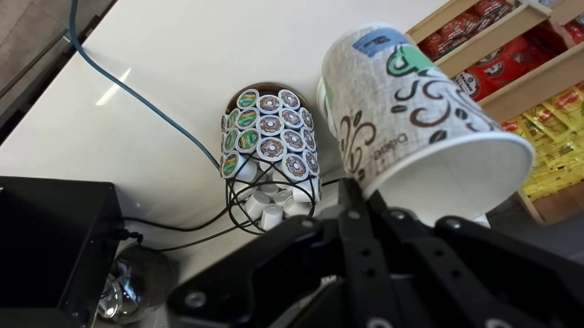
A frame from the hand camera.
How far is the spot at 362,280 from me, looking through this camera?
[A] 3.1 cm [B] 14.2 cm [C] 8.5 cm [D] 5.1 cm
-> [C]
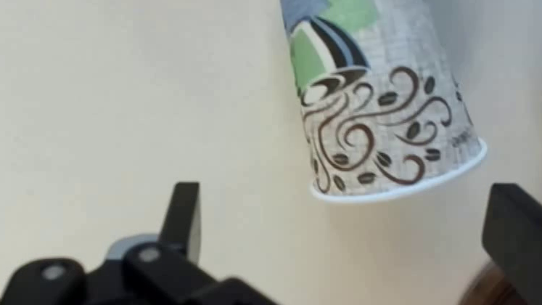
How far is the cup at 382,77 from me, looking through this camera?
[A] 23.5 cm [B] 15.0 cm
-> [A]
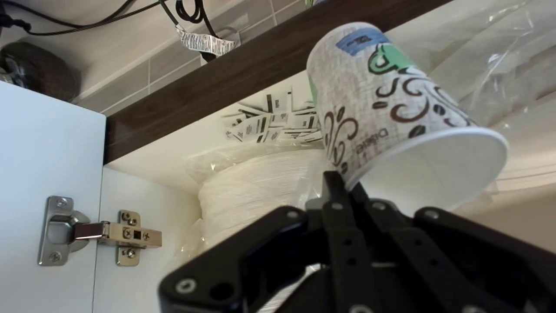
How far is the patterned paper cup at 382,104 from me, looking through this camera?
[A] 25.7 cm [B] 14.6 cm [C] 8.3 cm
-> [B]
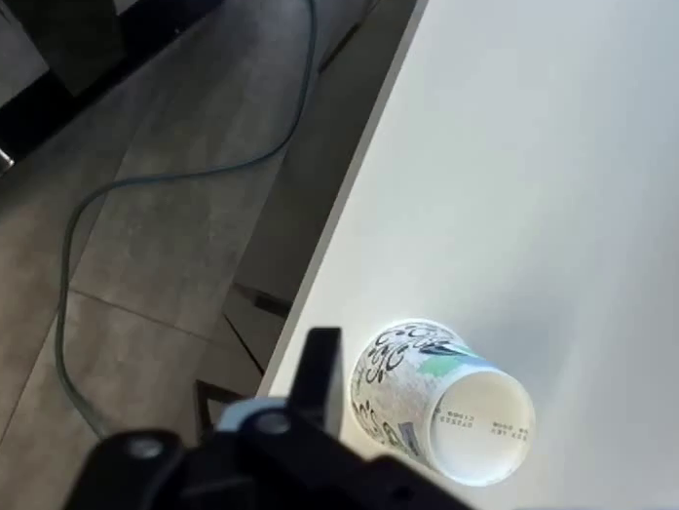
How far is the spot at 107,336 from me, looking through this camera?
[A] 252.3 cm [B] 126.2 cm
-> [B]
